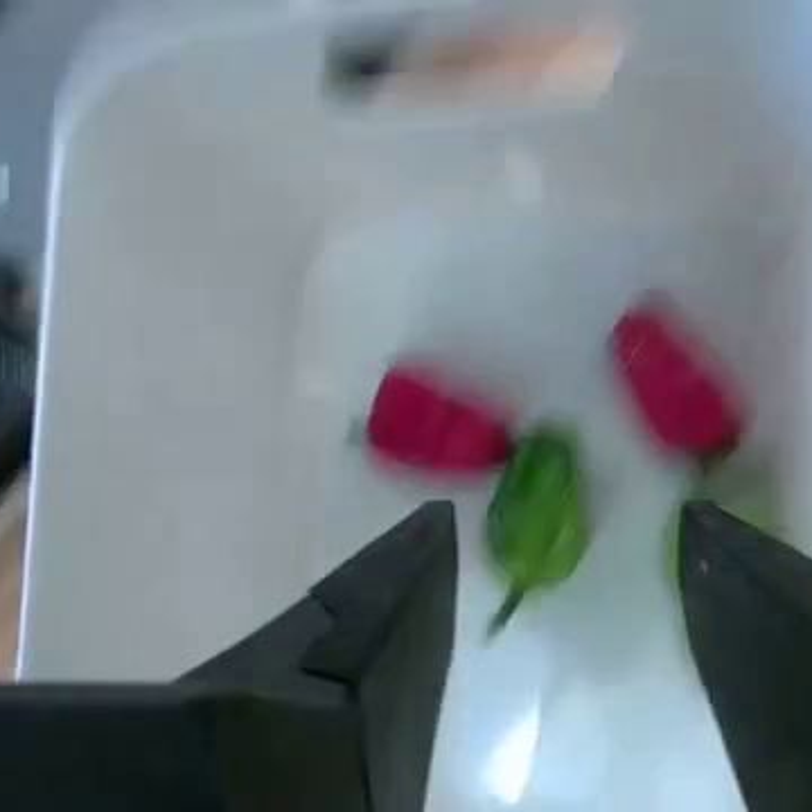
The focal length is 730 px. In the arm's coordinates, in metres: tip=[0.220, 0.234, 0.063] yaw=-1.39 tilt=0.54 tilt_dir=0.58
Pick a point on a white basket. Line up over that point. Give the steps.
White basket: at (147, 339)
Going straight down, the gripper lands at: (619, 531)
Offset right in the image ≈ -0.084 m
Offset up in the image ≈ 0.038 m
Image right, in the arm's axes = (cos(yaw), sin(yaw)) = (cos(-1.39), sin(-1.39)) = (0.180, -0.984)
Image up, in the arm's axes = (-sin(yaw), cos(yaw)) = (0.984, 0.180)
Move = offset right · image right + offset up · image up = -0.084 · (0.180, -0.984) + 0.038 · (0.984, 0.180) = (0.022, 0.089) m
Goal = tip + move = (0.220, 0.234) + (0.022, 0.089) = (0.242, 0.323) m
Distance to move = √(0.022² + 0.089²) = 0.092 m
Already lined up (within 0.02 m)? 0.092 ≥ 0.02, so no
